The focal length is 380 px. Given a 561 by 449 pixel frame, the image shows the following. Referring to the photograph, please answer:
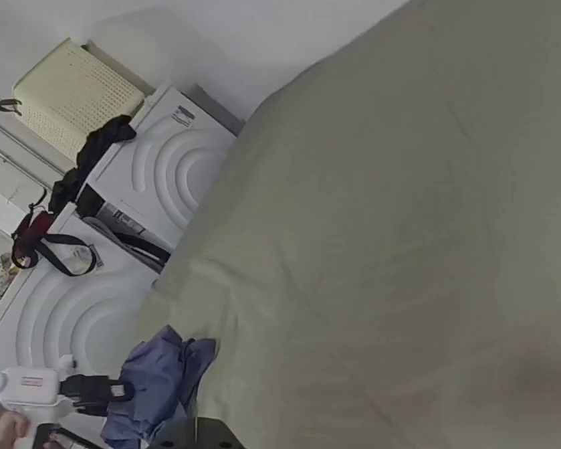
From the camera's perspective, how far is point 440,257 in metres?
0.322

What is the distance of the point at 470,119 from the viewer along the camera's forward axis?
1.308 ft

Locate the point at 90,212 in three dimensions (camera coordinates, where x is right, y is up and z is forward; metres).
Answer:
(-0.618, 0.048, 1.139)

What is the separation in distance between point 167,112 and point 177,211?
38.8 cm

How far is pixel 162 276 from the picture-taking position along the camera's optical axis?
980 millimetres

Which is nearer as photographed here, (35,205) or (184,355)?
(184,355)

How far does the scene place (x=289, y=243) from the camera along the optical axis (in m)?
0.553

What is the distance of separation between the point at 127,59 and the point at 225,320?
1406mm

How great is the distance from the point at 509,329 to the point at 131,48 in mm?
1647

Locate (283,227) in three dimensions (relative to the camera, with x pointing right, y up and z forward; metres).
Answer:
(0.006, -0.005, 0.602)

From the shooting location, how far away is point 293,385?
0.355 metres

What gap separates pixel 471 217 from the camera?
12.64 inches

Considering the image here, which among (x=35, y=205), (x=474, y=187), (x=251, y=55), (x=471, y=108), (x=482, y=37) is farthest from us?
(x=251, y=55)

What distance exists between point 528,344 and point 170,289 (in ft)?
2.514

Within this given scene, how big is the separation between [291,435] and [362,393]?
79 millimetres

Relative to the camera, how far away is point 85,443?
0.882m

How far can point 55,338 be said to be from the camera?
88.7 centimetres

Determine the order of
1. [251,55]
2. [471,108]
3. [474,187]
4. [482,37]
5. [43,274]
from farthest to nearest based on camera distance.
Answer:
[251,55] → [43,274] → [482,37] → [471,108] → [474,187]

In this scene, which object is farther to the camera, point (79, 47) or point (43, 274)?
point (79, 47)

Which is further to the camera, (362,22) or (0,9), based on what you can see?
(0,9)

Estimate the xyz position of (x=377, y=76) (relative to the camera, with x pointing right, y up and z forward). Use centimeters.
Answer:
(19.2, 27.9, 68.6)

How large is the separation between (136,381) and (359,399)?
1.241ft

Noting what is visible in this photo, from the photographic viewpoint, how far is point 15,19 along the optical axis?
1.397 metres
